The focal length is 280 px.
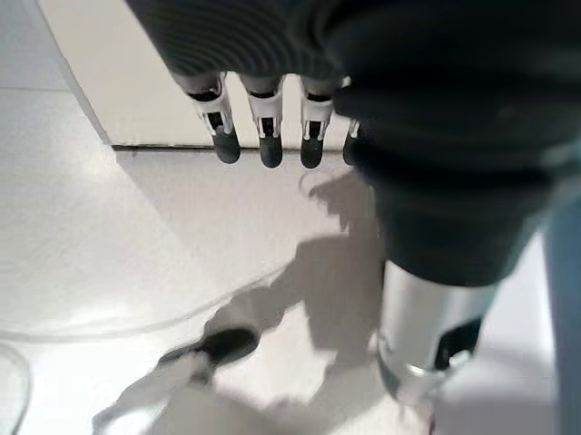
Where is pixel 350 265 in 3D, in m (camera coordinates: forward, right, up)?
(0.686, 0.159, -0.066)

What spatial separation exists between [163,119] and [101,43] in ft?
0.579

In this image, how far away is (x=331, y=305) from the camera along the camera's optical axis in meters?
0.654

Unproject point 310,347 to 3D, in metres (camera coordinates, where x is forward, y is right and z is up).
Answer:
(0.622, 0.052, -0.243)

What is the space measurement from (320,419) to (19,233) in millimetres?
714

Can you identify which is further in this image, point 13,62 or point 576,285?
point 13,62

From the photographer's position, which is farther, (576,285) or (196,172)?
(196,172)

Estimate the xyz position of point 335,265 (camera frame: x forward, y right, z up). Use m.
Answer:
(0.678, 0.120, -0.063)

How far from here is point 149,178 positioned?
63.3 cm

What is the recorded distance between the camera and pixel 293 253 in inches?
26.18

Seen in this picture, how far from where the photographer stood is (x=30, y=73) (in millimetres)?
626

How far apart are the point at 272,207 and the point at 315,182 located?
136 mm

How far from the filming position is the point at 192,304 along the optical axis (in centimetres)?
58.8

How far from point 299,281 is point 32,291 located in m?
0.526

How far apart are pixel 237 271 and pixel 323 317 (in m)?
0.227

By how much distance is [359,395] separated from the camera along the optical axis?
0.616 m

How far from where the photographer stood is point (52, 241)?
0.556 metres

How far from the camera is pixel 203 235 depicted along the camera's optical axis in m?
0.630

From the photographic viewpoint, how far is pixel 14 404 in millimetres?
483

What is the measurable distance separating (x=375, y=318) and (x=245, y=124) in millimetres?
551
